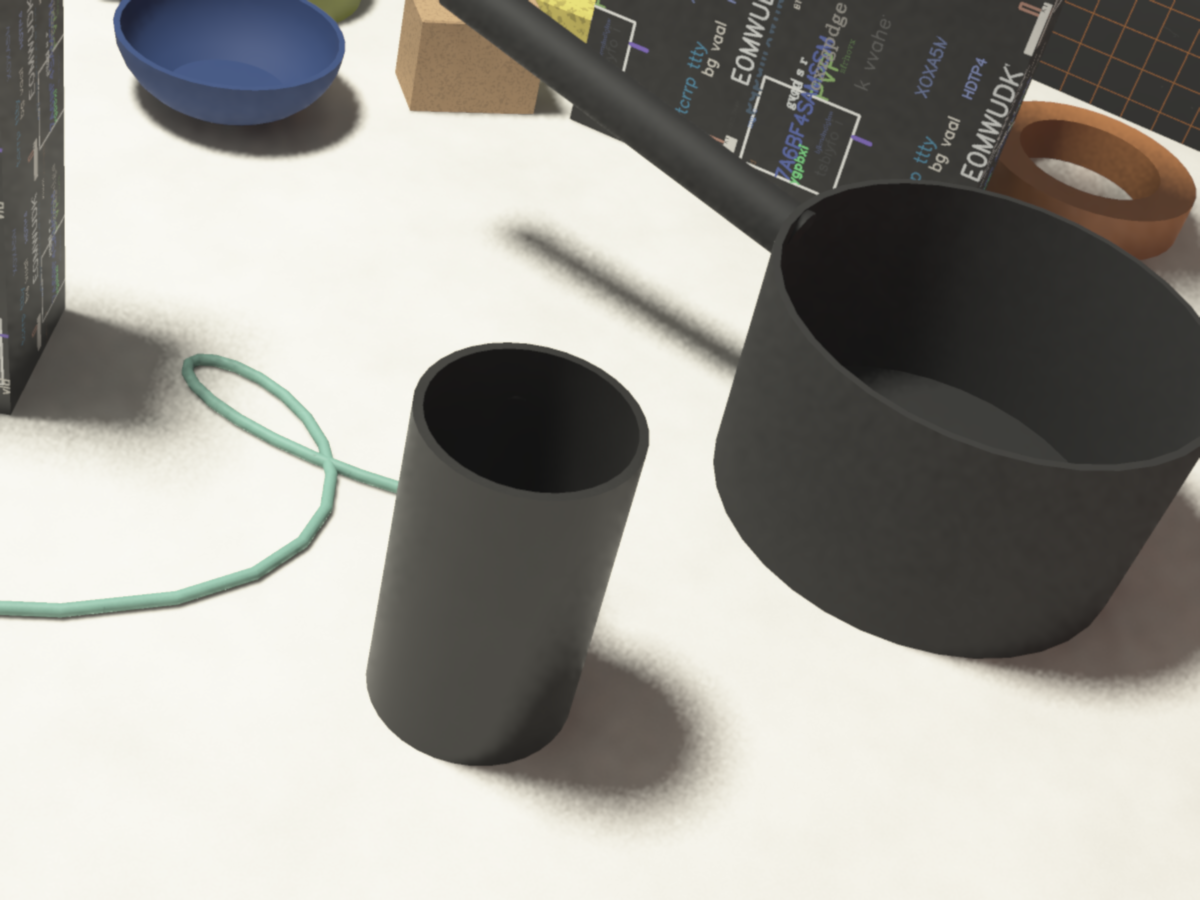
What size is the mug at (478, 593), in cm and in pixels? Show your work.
Real size ≈ 13.2 cm
Edge pixels: (430, 756), (552, 348)
Size in the image = √((552 - 430)² + (756 - 348)²) = 426 px
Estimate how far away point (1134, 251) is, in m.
0.827
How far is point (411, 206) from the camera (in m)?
0.734
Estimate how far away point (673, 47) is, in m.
0.774
